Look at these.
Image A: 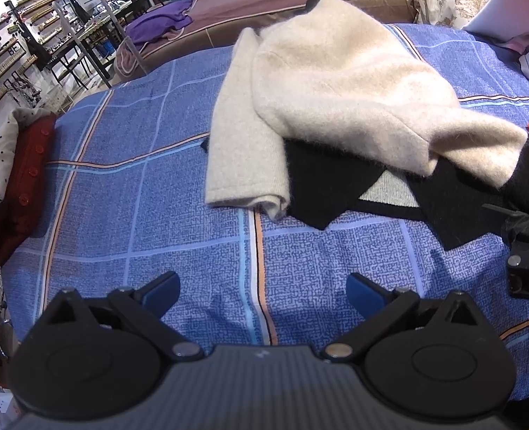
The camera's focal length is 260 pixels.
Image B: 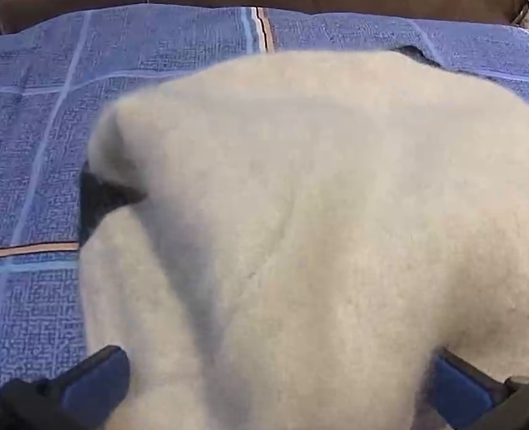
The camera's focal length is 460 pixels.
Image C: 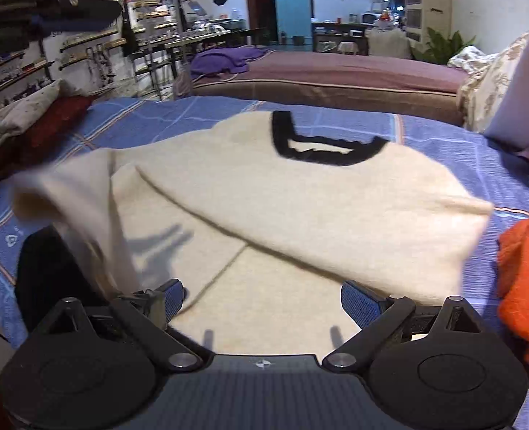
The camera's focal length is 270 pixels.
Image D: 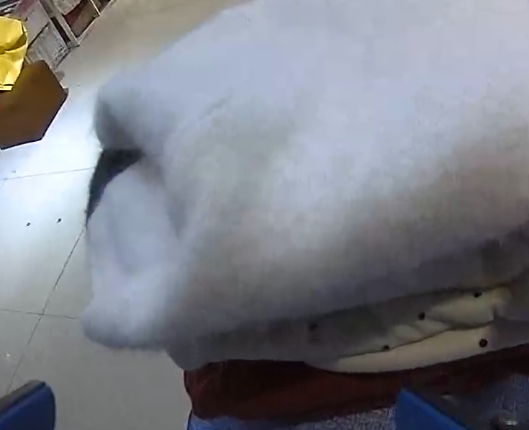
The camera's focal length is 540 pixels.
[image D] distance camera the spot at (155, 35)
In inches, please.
94.8 inches
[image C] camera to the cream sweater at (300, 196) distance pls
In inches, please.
11.9 inches
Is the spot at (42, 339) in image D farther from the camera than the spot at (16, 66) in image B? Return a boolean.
True
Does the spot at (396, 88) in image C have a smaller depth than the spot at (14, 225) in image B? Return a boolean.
False
